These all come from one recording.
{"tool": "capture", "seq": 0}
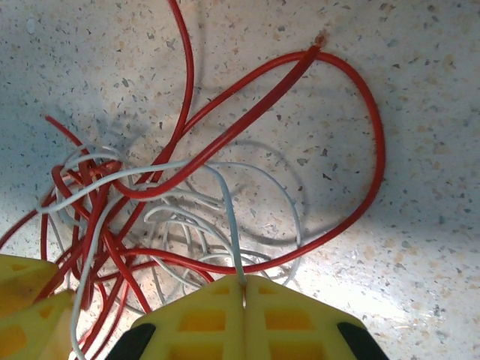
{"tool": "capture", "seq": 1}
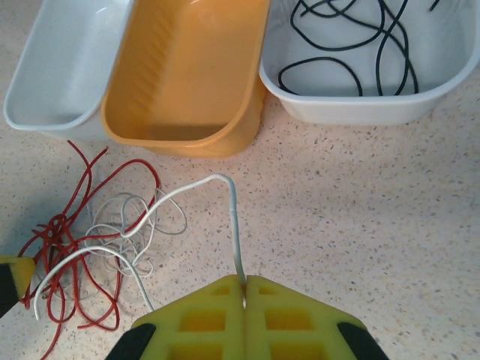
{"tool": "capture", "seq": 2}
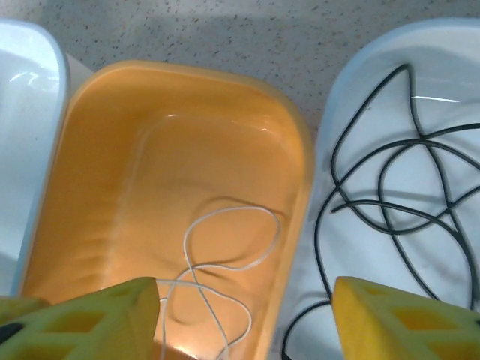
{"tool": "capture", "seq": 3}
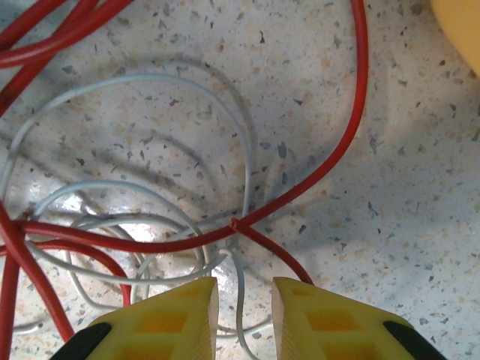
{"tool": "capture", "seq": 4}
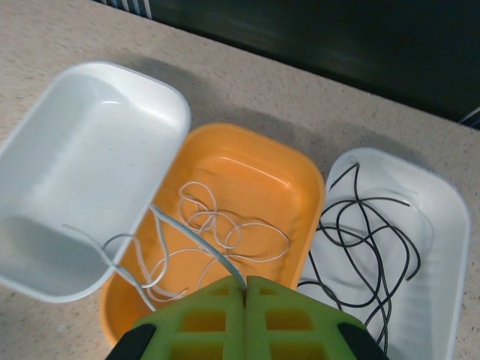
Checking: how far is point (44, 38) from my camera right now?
16.3 inches
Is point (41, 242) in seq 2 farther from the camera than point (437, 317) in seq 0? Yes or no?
Yes
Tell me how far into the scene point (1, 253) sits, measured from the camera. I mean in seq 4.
11.7 inches
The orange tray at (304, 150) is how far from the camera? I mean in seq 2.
5.6 inches
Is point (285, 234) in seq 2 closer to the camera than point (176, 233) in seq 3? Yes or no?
No
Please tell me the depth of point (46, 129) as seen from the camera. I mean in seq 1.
12.3 inches
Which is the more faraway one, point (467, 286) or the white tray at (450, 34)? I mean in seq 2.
Point (467, 286)
